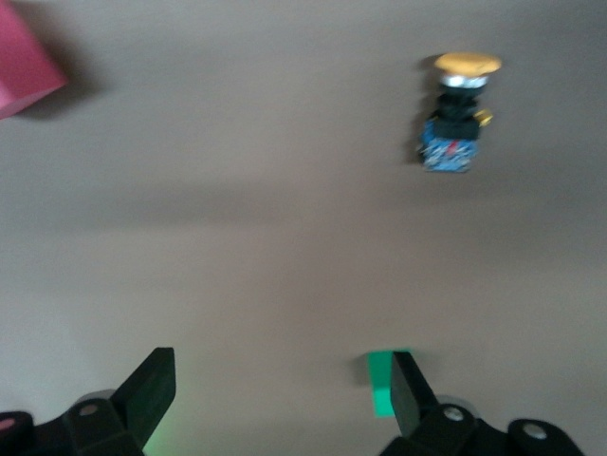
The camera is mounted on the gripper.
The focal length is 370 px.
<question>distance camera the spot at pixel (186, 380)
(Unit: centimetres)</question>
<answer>46.2</answer>
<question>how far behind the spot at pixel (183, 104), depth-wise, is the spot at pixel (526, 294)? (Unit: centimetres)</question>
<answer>9.5</answer>
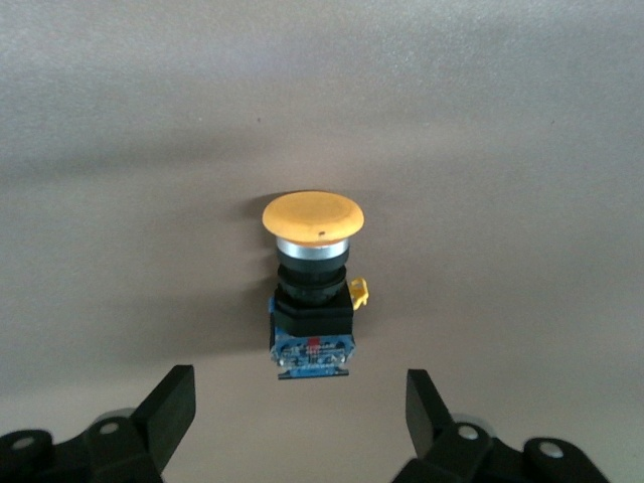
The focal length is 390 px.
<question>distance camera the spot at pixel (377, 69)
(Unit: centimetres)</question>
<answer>14.8</answer>
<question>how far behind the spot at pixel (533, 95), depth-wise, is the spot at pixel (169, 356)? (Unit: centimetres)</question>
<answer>3.7</answer>
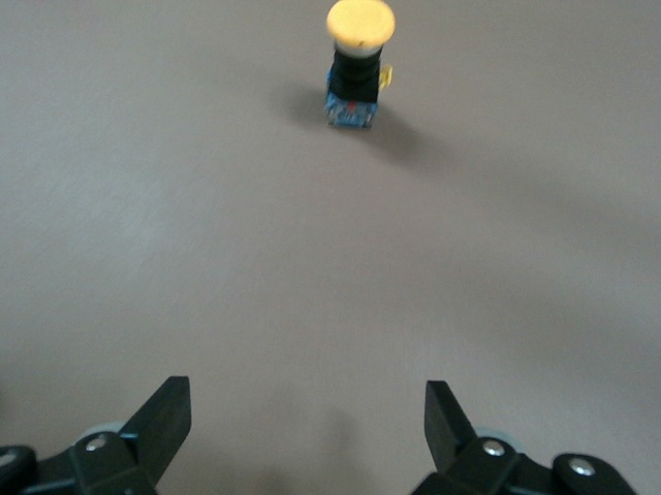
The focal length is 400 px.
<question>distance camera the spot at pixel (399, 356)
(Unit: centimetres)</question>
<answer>22.5</answer>
